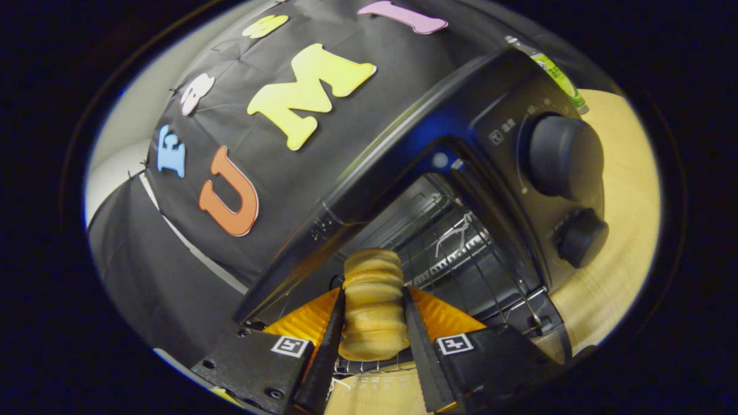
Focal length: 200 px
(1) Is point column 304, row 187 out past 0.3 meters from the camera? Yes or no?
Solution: Yes
